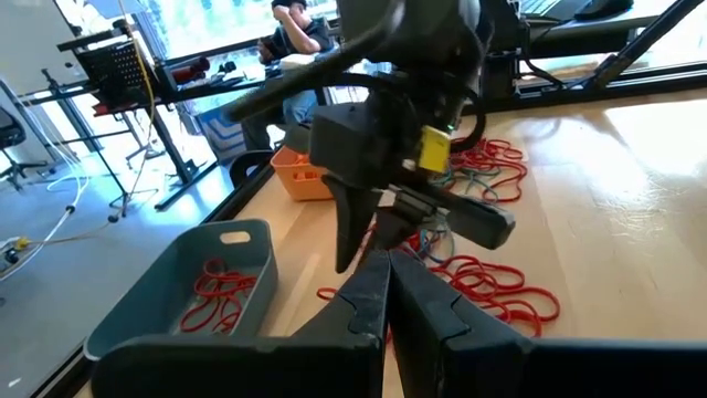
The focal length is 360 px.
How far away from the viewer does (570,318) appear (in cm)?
25.2

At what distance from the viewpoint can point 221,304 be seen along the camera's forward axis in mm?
345

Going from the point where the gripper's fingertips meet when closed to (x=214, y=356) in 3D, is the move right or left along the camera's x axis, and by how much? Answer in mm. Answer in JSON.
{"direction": "left", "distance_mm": 23}

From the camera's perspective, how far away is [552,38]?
69.3 centimetres

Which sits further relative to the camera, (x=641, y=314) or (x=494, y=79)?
(x=494, y=79)

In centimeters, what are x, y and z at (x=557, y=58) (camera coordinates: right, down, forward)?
(40.6, -29.2, 71.7)

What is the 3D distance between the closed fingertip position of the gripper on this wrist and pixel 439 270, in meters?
0.22

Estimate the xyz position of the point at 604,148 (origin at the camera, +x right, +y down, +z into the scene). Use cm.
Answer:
(30.6, -6.6, 43.7)

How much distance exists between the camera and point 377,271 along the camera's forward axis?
0.09 meters

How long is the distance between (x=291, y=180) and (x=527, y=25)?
1.386 ft

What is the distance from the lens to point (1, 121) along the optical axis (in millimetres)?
3416

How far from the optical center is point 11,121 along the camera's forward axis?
3.46 m

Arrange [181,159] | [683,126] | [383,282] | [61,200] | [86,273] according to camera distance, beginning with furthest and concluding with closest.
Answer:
[61,200] → [181,159] → [86,273] → [683,126] → [383,282]

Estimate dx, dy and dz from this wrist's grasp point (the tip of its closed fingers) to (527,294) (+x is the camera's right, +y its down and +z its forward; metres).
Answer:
(0.123, 0.053, 0.168)

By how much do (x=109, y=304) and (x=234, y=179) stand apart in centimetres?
161.5

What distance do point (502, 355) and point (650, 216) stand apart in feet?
1.23

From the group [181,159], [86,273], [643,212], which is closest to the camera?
[643,212]

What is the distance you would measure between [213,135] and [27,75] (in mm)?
1778

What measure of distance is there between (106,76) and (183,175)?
906 mm

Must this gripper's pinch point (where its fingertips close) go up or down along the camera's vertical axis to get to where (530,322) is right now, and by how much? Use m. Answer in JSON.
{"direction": "down", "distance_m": 0.067}

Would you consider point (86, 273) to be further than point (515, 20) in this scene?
Yes

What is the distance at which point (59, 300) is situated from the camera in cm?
187.2

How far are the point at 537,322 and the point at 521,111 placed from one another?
1.435 ft

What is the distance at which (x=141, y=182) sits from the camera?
307.2 cm

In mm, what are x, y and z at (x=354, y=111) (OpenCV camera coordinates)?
(-1, -55, 215)

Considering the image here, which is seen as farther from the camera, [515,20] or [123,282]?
[123,282]

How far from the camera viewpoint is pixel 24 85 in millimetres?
3153
